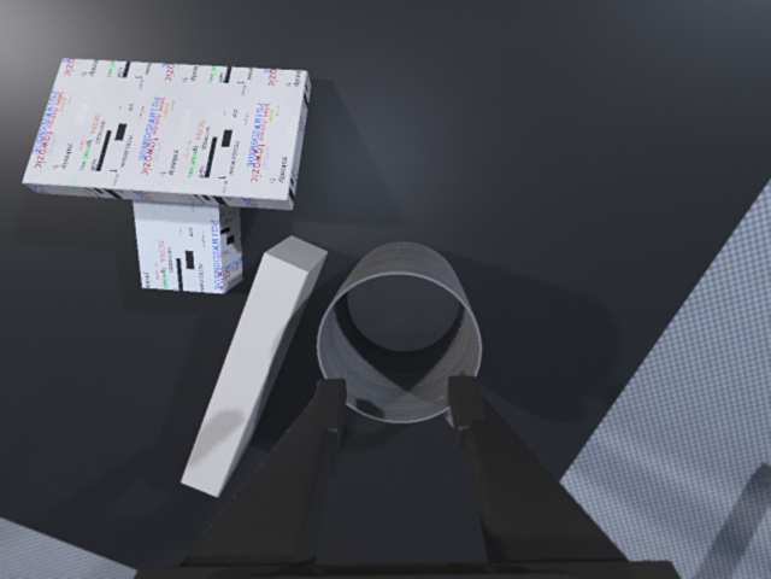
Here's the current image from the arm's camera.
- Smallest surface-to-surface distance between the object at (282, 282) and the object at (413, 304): 16mm
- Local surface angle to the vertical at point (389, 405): 1°
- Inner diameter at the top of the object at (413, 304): 70mm
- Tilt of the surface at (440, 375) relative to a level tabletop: 89°
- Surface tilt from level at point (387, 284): 0°
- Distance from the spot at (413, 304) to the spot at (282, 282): 83mm
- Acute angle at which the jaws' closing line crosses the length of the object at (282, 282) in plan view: 64°
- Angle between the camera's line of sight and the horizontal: 73°
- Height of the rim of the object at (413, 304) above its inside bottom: 72mm
